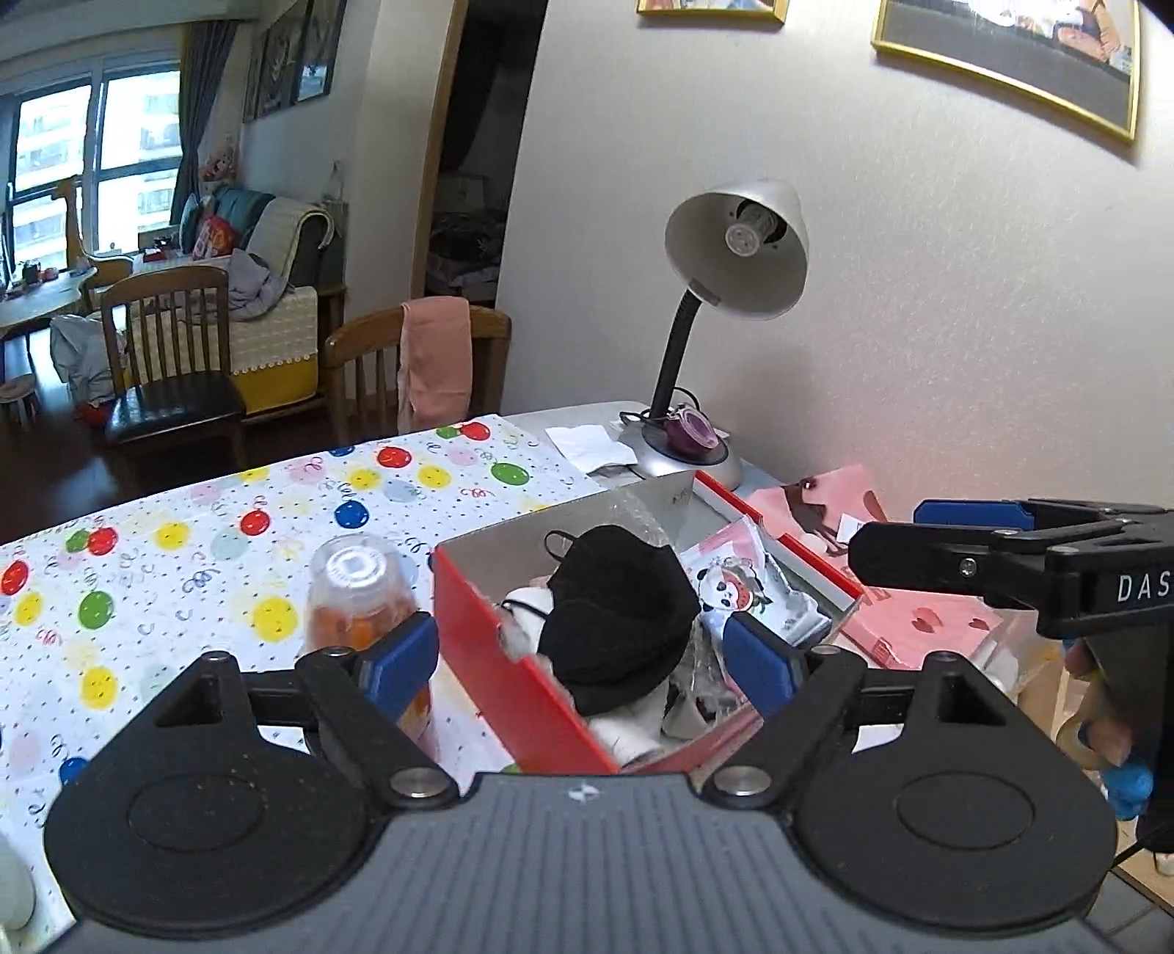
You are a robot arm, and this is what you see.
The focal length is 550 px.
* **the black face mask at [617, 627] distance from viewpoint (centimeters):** 33.2
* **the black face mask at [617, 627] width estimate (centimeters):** 9.0
